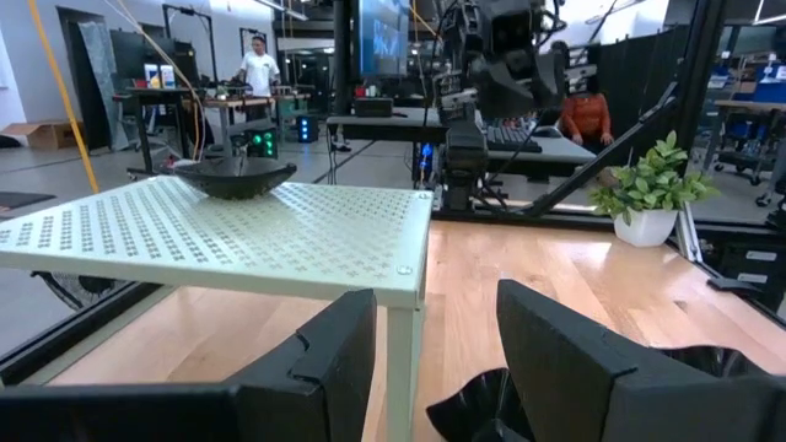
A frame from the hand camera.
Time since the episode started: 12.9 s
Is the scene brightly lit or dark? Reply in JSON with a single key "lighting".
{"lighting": "brightly lit"}
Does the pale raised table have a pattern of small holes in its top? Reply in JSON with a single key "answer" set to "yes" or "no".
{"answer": "yes"}
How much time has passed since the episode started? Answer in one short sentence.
12.9 s have passed since the episode started.
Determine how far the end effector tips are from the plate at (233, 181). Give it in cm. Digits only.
29.7
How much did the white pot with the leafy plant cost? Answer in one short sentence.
The photo doesn't show what the potted plant cost, so I can't tell.
